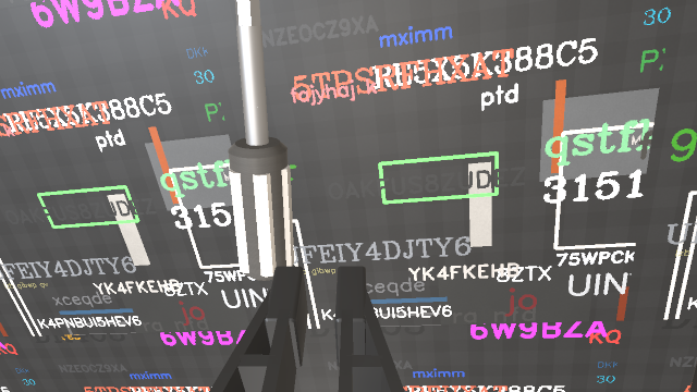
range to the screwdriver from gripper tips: 69 mm
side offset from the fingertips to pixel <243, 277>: 50 mm left
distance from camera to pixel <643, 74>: 161 mm
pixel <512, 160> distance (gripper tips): 109 mm
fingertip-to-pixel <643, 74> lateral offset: 121 mm right
